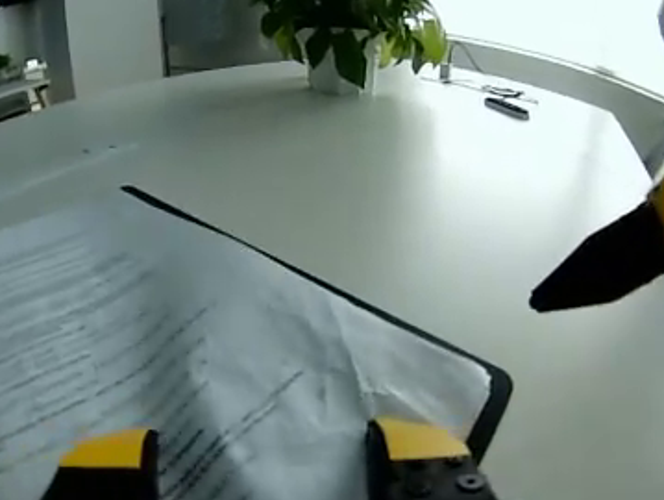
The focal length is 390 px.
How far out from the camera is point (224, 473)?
103 millimetres

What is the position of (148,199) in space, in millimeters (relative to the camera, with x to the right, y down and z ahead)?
(-142, -41, 280)

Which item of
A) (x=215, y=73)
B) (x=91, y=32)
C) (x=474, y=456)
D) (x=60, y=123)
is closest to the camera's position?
(x=474, y=456)

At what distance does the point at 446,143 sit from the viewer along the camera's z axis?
455mm

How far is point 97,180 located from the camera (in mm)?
316

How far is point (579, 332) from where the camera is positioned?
183 millimetres

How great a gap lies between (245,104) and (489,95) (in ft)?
2.136

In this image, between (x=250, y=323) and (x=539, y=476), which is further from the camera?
(x=250, y=323)

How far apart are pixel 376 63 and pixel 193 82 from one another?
1.478 feet

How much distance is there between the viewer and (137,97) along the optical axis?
27.66 inches

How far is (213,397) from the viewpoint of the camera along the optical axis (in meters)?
0.129

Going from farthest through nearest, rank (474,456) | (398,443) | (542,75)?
(542,75)
(474,456)
(398,443)

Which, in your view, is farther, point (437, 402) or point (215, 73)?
point (215, 73)

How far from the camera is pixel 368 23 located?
1.799 feet

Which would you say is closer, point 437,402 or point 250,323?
point 437,402

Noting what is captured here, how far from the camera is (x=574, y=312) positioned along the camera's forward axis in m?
0.197

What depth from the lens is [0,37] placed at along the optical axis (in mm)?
3616

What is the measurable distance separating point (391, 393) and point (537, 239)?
0.642ft

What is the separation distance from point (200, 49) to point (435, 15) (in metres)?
2.886

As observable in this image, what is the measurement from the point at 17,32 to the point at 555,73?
6713 mm

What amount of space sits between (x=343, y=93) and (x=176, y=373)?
654 millimetres

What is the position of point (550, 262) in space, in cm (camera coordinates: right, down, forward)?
(15.3, 0.8, 24.0)

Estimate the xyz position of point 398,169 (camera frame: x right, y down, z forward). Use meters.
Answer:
(0.064, -0.075, 0.359)
